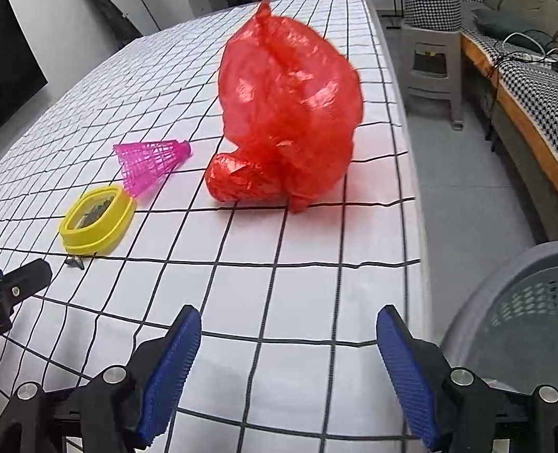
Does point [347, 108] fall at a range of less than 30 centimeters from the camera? Yes.
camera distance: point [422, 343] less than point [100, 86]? Yes.
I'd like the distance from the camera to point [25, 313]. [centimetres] 20.7 centimeters.
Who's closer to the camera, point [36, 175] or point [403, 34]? Point [36, 175].
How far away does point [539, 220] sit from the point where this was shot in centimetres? 93.4 centimeters.
